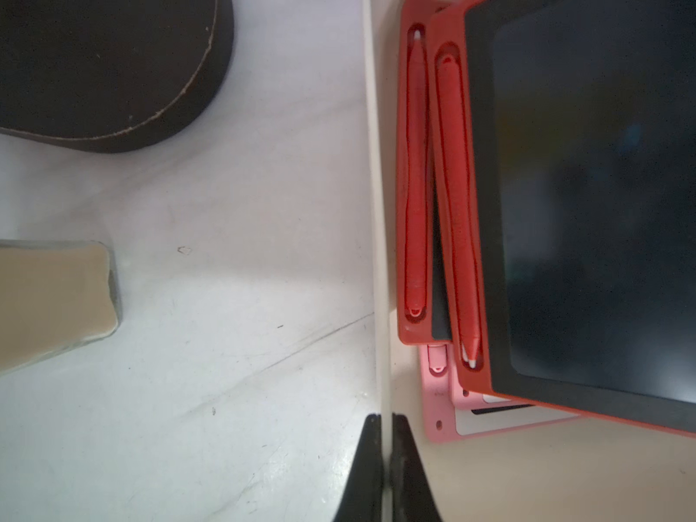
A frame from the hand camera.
Which has the larger depth value, the red stylus at (415, 180) or the pink-framed tablet at (436, 406)?
Answer: The pink-framed tablet
Depth difference? the spot at (412, 67) vs. the spot at (695, 410). No need to be exact.
Answer: 5 cm
between the spot at (649, 332) and the spot at (313, 368) which is further from camera
Answer: The spot at (313, 368)
How far off is the spot at (428, 341) from whoever took this picture? No need to be exact.
Answer: 12 cm
which is nearer, the spot at (691, 189) or the spot at (265, 177)
Answer: The spot at (691, 189)
